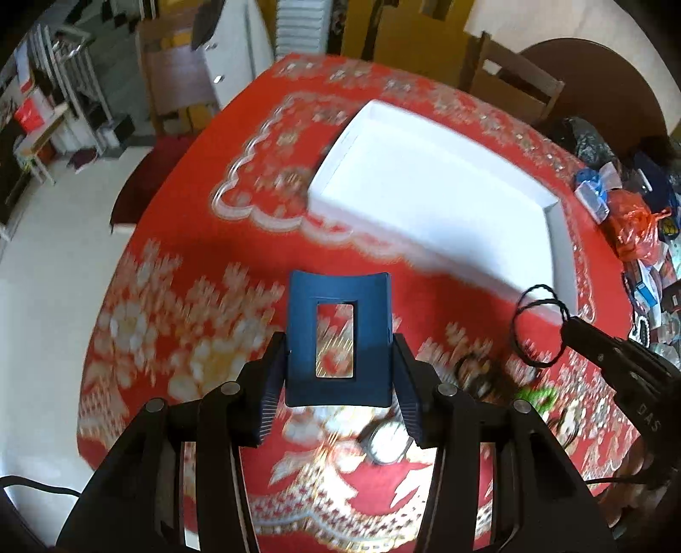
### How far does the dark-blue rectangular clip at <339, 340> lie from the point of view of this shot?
It's 20.8 cm away.

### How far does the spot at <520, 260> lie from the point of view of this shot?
It's 26.7 cm away.

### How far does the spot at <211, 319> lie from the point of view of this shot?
It's 20.0 cm away.

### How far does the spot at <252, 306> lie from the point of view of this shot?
It's 21.0 cm away.

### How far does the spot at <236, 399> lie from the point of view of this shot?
It's 7.2 cm away.

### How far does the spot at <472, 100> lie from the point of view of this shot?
It's 45.3 cm away.

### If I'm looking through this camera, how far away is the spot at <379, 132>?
Approximately 32.0 cm.

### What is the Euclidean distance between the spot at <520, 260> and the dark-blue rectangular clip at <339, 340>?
24.5 cm or so.

